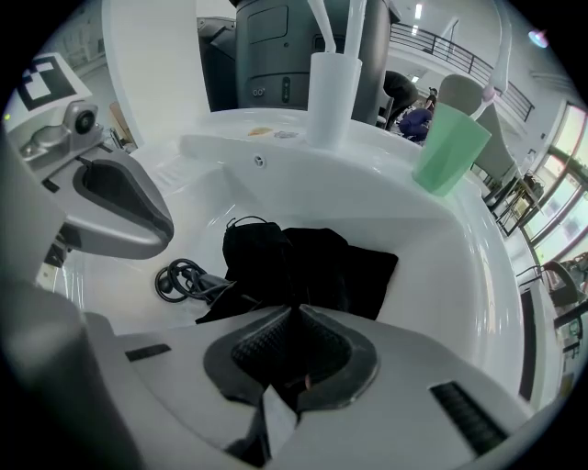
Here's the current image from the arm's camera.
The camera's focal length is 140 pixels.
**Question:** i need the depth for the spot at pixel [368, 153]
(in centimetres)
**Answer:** The camera is 15.9 centimetres from the spot at pixel [368, 153].

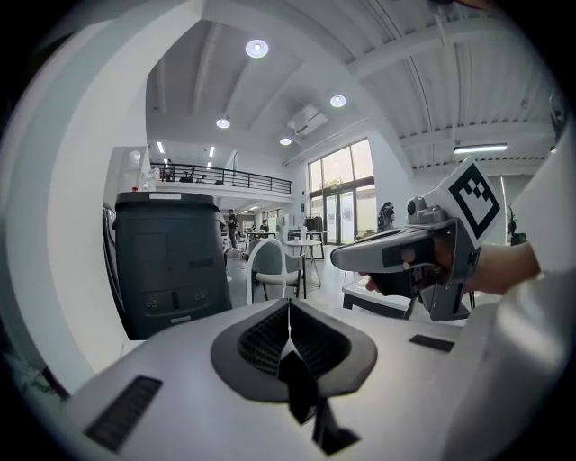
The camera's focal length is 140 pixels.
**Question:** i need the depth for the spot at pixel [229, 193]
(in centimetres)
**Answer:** The camera is 543.6 centimetres from the spot at pixel [229, 193].

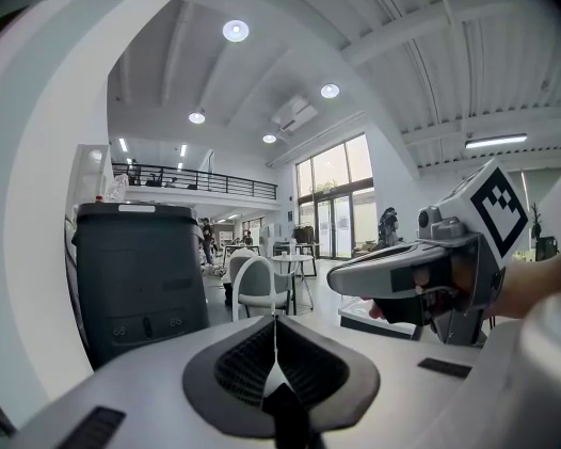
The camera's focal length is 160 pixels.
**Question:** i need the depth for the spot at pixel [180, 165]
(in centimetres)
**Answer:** The camera is 534.0 centimetres from the spot at pixel [180, 165].

